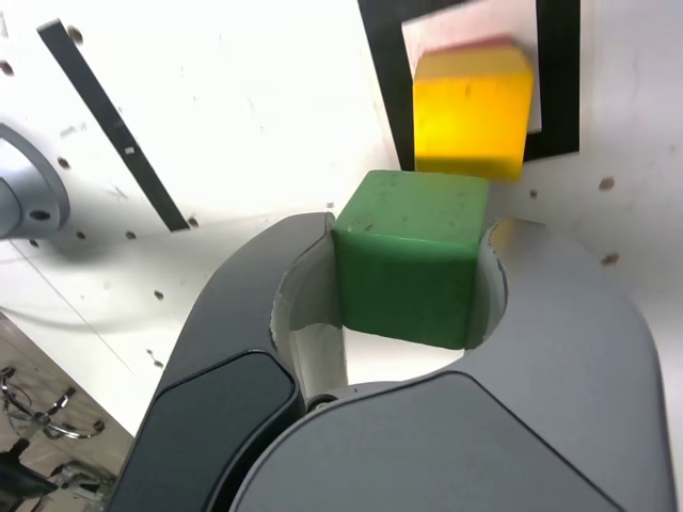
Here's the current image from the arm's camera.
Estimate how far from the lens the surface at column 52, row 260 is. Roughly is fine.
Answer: The camera is 38 centimetres from the surface at column 52, row 260.
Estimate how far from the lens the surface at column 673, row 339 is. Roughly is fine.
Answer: The camera is 29 centimetres from the surface at column 673, row 339.
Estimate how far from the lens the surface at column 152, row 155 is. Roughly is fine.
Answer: The camera is 29 centimetres from the surface at column 152, row 155.
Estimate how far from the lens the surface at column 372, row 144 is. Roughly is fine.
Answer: The camera is 25 centimetres from the surface at column 372, row 144.
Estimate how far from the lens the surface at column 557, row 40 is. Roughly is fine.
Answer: The camera is 20 centimetres from the surface at column 557, row 40.
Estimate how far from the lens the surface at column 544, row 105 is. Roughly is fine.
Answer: The camera is 22 centimetres from the surface at column 544, row 105.
